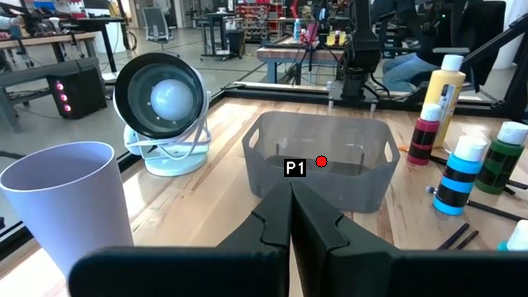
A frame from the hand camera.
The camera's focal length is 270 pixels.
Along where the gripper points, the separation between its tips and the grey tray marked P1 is 33 centimeters.
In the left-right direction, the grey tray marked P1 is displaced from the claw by 9 centimeters to the right.
